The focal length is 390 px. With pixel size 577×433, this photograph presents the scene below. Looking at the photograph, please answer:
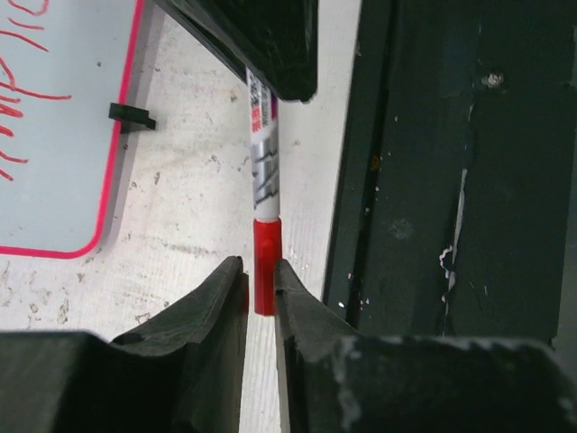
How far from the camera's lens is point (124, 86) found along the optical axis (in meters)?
0.325

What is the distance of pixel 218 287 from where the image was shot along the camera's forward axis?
4.22 inches

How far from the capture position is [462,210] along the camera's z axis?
290 millimetres

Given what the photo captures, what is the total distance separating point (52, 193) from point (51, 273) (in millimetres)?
91

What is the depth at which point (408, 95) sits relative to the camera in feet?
1.018

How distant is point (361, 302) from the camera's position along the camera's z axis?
29.6 centimetres

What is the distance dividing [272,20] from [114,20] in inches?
10.47

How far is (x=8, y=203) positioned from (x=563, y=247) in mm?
399

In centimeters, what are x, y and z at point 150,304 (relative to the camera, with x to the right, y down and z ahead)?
(-11.7, 7.5, 32.4)

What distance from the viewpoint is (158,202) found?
1.099 ft

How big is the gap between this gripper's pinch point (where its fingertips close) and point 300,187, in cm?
17.3

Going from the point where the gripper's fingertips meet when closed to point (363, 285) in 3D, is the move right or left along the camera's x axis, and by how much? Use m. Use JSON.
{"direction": "right", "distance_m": 0.069}

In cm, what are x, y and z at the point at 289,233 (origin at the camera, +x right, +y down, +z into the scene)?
(0.1, 1.3, 31.2)

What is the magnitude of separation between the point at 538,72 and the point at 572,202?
3.86 inches

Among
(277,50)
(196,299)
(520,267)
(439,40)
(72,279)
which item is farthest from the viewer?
(72,279)

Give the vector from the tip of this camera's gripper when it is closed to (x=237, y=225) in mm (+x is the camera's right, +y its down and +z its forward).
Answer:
(-30, -12, 171)

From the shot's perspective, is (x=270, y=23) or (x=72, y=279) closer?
(x=270, y=23)

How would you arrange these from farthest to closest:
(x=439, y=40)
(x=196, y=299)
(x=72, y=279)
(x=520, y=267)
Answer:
(x=72, y=279) > (x=439, y=40) > (x=520, y=267) > (x=196, y=299)

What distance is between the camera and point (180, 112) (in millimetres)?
343

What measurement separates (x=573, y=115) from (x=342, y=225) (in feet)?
0.593

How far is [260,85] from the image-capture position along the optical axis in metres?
0.130

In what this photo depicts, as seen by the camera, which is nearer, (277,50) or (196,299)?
(196,299)

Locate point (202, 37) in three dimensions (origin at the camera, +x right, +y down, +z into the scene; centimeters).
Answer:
(-2.9, -6.0, 13.0)

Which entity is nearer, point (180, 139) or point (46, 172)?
point (46, 172)

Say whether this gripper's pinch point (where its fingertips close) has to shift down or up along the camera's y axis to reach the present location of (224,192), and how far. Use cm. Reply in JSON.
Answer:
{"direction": "up", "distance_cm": 3.9}

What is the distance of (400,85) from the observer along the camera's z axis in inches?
12.31

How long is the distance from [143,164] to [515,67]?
0.308m
